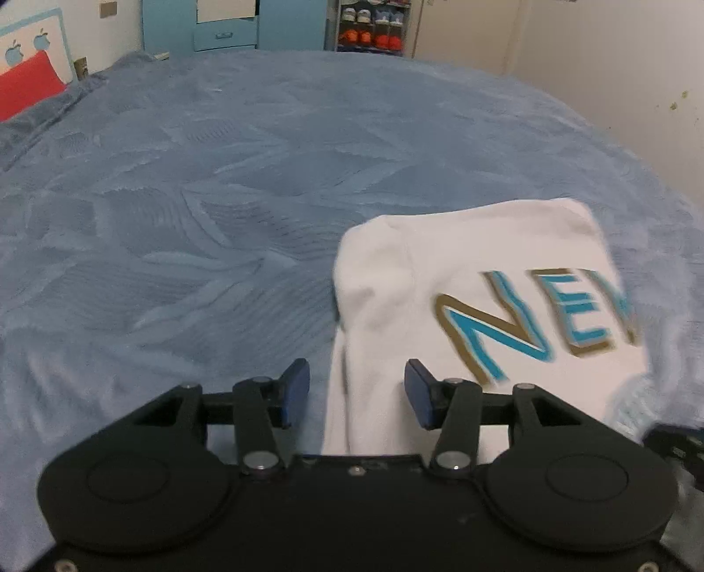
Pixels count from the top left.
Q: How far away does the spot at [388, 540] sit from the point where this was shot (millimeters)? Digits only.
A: 43
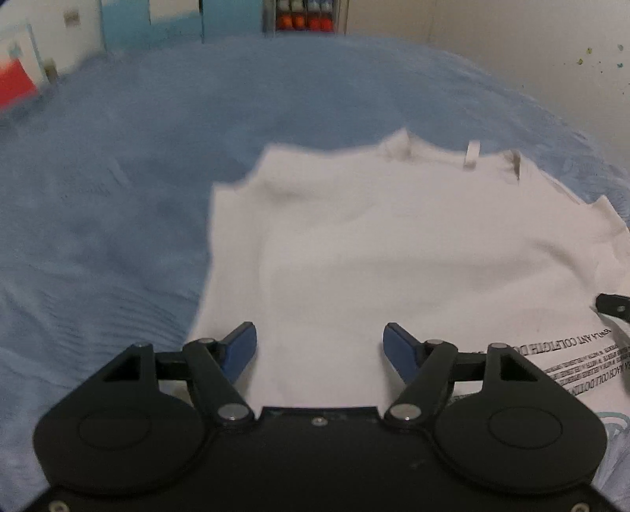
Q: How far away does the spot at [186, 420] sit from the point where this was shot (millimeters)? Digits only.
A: 55
